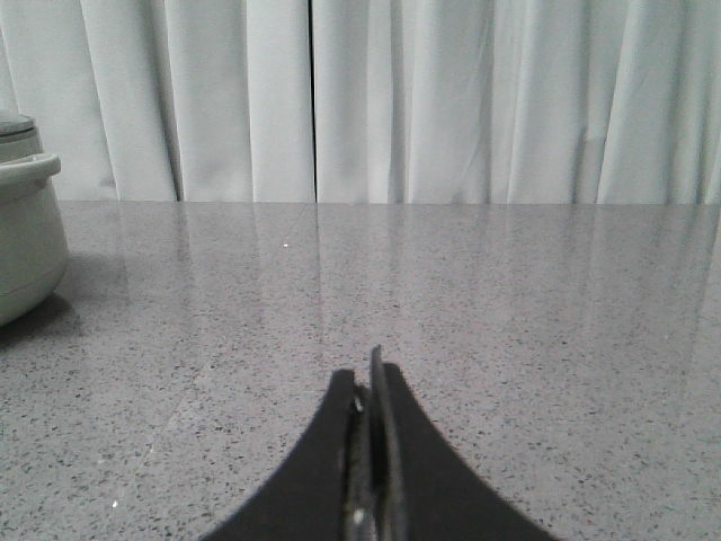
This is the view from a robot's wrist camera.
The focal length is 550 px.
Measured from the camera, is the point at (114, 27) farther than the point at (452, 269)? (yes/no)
Yes.
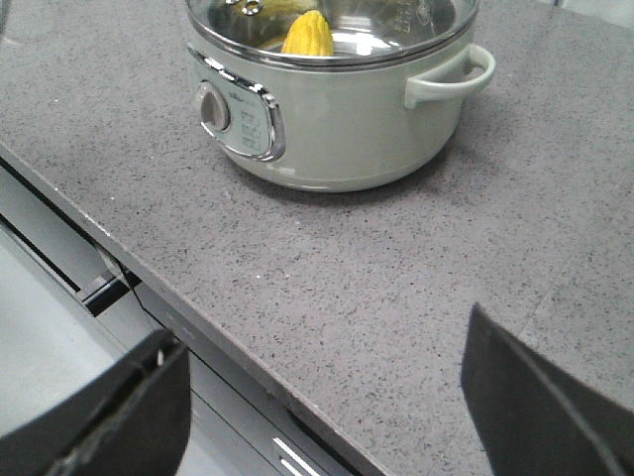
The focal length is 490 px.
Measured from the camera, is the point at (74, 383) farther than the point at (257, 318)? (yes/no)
Yes.
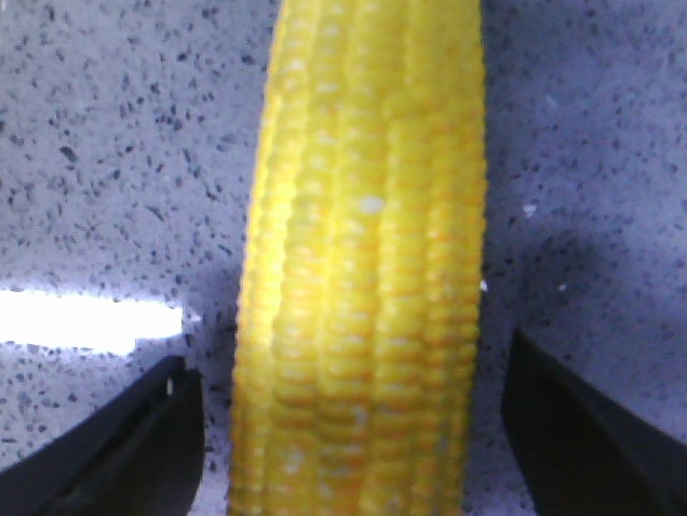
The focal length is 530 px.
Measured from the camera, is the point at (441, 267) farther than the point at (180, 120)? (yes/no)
No.
